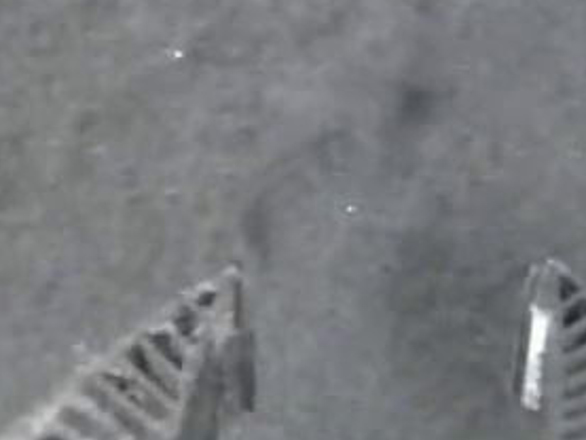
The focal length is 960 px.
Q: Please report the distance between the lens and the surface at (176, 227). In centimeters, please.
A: 15.5
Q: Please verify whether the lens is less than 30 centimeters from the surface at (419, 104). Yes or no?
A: Yes
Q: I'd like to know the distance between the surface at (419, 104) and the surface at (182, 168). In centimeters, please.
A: 3.9
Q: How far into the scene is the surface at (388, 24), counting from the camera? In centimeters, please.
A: 15.1
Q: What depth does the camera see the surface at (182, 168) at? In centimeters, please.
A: 15.5
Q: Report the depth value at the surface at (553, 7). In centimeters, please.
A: 14.7
